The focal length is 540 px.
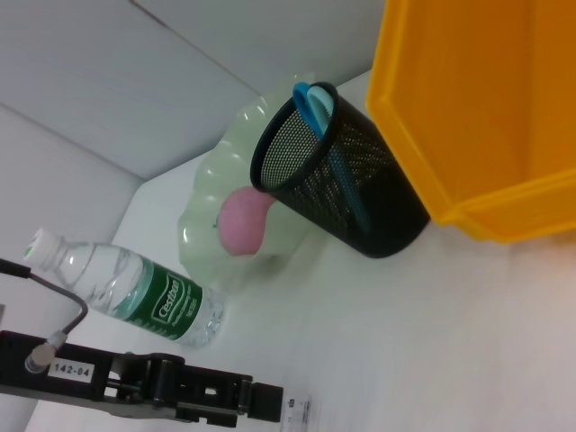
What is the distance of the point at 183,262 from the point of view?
51.3 centimetres

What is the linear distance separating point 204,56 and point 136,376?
1.304 feet

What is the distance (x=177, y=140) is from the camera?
79.9cm

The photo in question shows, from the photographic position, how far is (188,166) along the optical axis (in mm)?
812

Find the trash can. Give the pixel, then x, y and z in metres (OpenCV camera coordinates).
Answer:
(487,109), at (0.111, -0.062, 0.315)

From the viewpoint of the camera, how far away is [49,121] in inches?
33.69

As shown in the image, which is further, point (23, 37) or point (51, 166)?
point (51, 166)

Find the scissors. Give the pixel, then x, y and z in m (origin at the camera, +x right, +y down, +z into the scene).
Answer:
(315, 99), at (0.013, -0.074, 0.340)

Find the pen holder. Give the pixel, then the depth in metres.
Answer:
(350, 180), 0.339 metres

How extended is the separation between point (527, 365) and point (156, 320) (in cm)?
32.0

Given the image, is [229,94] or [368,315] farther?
[229,94]

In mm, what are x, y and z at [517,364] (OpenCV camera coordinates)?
(111, 73, 272)

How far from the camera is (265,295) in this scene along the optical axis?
0.480 m

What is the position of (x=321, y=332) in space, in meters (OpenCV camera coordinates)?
(0.020, 0.084, 0.398)

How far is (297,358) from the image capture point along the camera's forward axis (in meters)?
0.405

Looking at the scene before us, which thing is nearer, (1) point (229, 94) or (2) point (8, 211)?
(1) point (229, 94)

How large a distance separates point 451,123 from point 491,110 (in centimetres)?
4.6

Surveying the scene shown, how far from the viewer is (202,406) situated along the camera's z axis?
31.1cm

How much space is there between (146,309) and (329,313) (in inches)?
6.79

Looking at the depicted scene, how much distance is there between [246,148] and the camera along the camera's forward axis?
1.889ft
